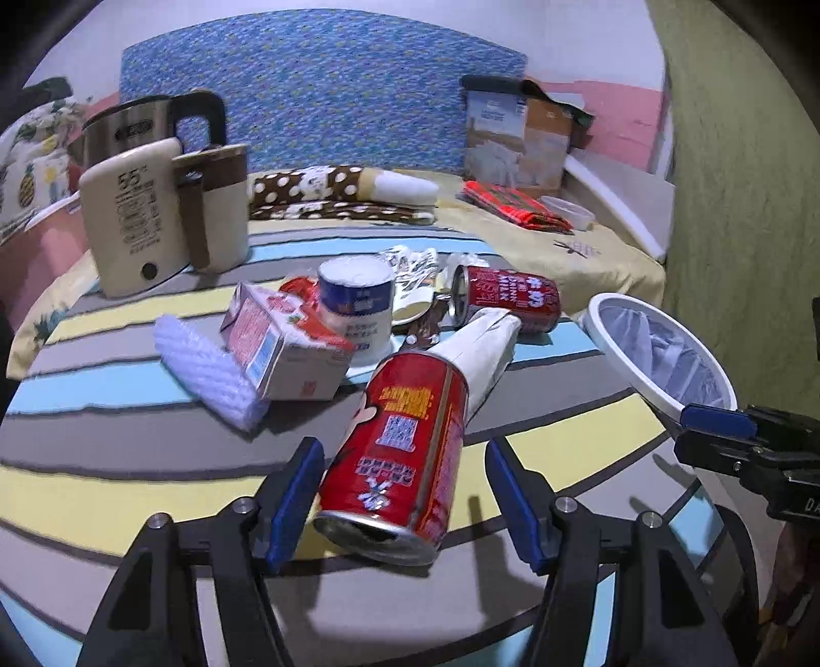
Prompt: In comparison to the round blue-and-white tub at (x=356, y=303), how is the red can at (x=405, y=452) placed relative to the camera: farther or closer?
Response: Closer

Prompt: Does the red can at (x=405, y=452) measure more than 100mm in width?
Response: No

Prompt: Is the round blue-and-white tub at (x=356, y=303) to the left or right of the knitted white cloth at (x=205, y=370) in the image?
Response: Right

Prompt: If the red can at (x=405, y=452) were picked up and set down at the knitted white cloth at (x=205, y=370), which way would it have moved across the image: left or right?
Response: Left

